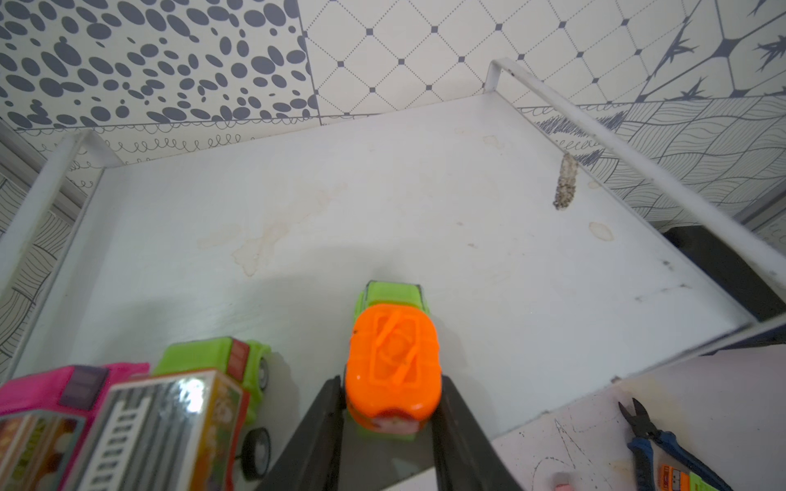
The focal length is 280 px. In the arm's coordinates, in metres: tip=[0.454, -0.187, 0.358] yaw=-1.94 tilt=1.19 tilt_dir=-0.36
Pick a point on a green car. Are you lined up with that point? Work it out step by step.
Green car: at (230, 356)
Where the gripper would land if lowered straight down: (387, 394)
Error right in the image ≈ -0.047 m
Error up in the image ≈ 0.004 m
Image right, in the arm's axes = (cos(yaw), sin(yaw)) = (cos(-1.94), sin(-1.94)) = (-0.361, -0.933)
Image up, in the arm's axes = (-sin(yaw), cos(yaw)) = (0.933, -0.361)
Move = error right × image right + error up × image up = -0.047 × (-0.361, -0.933) + 0.004 × (0.933, -0.361) = (0.021, 0.042) m
New position = tip + move = (0.454, -0.187) + (0.021, 0.042) = (0.475, -0.145) m
Distance to move = √(0.021² + 0.042²) = 0.047 m
Lined up (within 0.02 m)? 0.047 ≥ 0.02, so no
